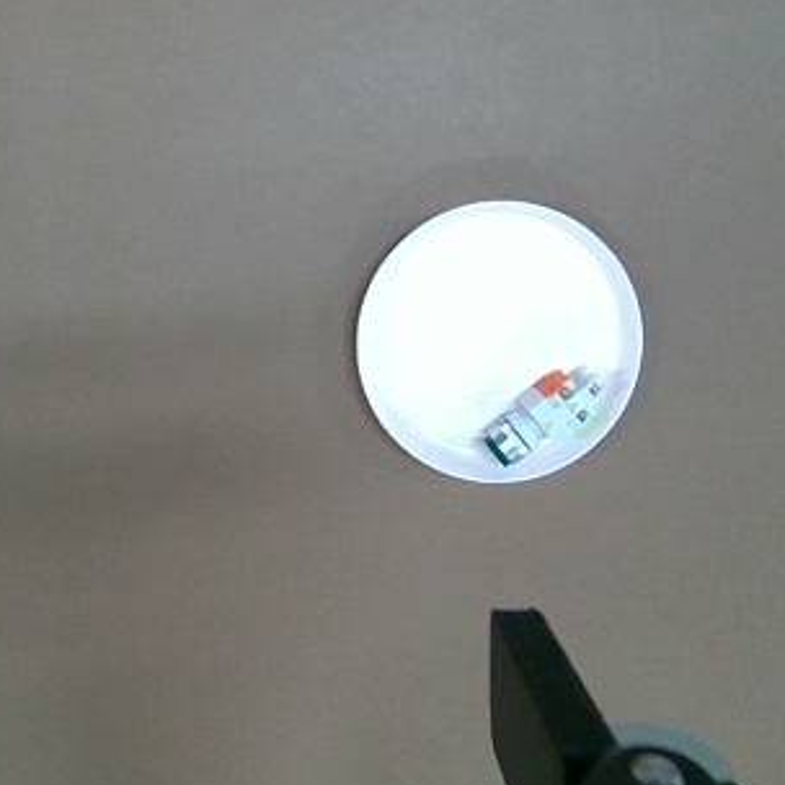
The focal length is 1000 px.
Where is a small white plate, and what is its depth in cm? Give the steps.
Location: (499, 295)
Edges: (357, 342), (641, 342)
Size in pixels = 641 - 357 = 284 px
Physical size: about 18.4 cm
Distance from the camera = focal length * physical size / size in pixels = 1000 * 18.4 / 284 = 64.8 cm
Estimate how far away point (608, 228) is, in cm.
65.3
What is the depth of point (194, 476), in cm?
67.3
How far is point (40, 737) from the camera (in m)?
0.691
